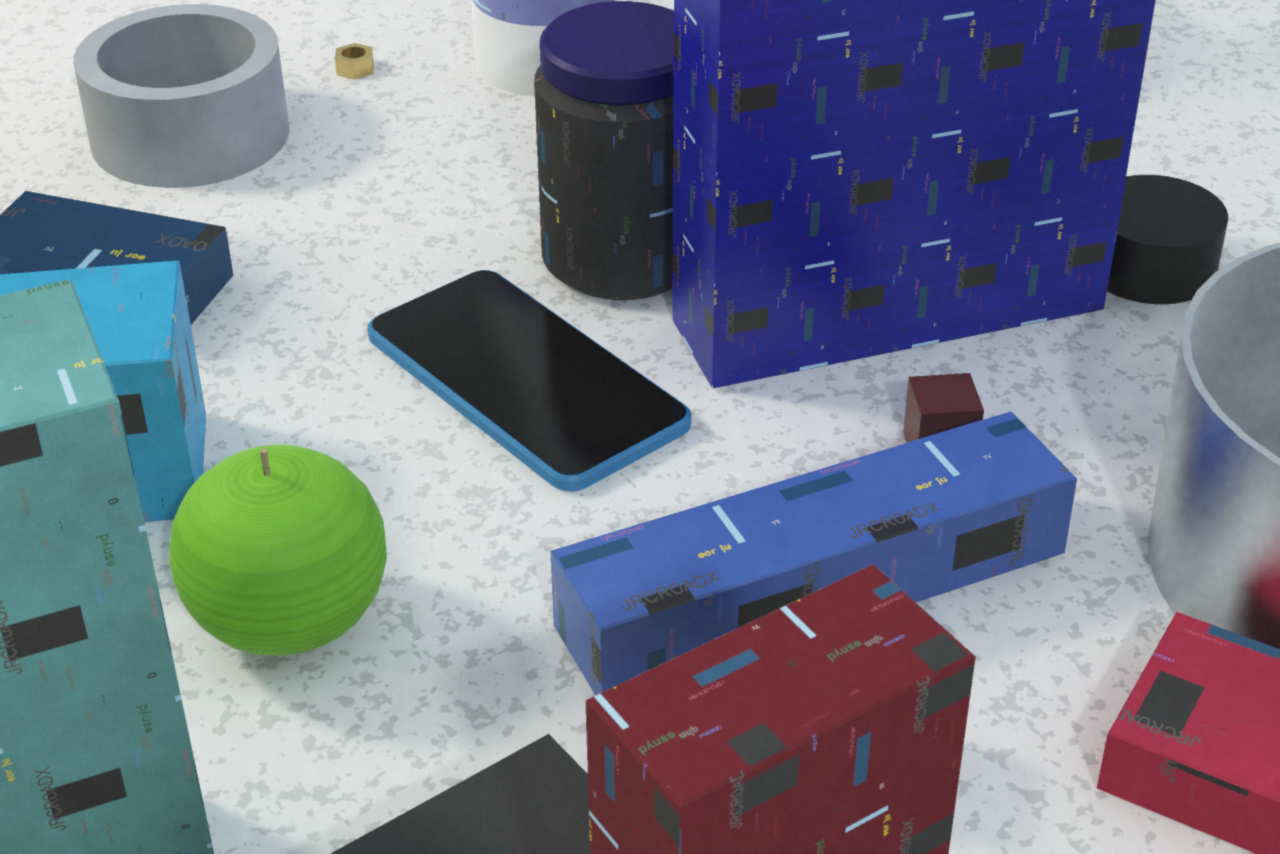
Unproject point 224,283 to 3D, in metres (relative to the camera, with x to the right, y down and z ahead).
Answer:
(-0.186, -0.064, 0.901)

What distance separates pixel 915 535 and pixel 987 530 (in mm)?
32

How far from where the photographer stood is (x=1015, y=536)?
0.740 metres

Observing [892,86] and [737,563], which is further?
[892,86]

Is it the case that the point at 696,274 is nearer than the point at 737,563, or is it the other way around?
the point at 737,563

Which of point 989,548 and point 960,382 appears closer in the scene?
point 989,548

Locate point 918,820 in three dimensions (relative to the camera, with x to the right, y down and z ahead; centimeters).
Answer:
(6.8, 9.6, 48.9)

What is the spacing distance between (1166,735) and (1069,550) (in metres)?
0.124

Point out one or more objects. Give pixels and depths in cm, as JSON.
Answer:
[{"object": "jar", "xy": [607, 148], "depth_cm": 83.7}]

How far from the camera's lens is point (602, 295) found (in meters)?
0.884

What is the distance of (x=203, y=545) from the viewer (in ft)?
2.229

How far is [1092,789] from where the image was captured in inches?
26.29

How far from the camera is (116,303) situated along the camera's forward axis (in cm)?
75.8

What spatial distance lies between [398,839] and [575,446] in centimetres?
23.6

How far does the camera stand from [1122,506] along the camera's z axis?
2.560 feet

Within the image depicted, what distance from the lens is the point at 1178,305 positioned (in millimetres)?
886

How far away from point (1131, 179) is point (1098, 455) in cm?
16.8

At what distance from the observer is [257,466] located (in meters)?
0.693
